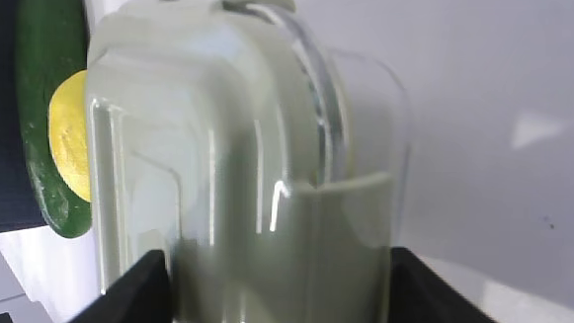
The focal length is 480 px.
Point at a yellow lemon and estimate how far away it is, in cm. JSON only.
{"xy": [67, 128], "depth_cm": 23.0}
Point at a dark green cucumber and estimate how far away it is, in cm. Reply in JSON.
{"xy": [52, 40], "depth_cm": 28.4}
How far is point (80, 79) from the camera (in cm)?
23.0
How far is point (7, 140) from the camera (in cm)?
32.7
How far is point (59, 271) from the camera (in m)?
0.45
